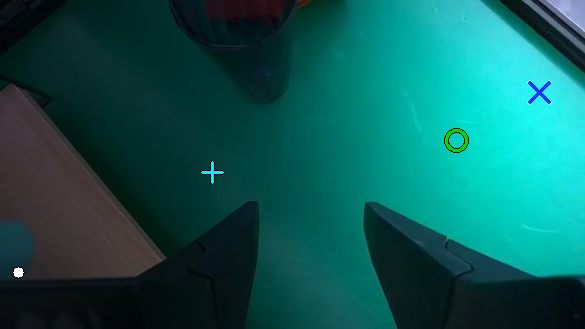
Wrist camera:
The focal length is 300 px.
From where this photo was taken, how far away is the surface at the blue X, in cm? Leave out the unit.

34.4

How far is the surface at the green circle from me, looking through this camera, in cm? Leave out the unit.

34.1

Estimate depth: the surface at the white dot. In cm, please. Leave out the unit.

29.1

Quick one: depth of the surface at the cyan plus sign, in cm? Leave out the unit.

35.0

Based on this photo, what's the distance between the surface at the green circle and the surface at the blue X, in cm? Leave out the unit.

11.6

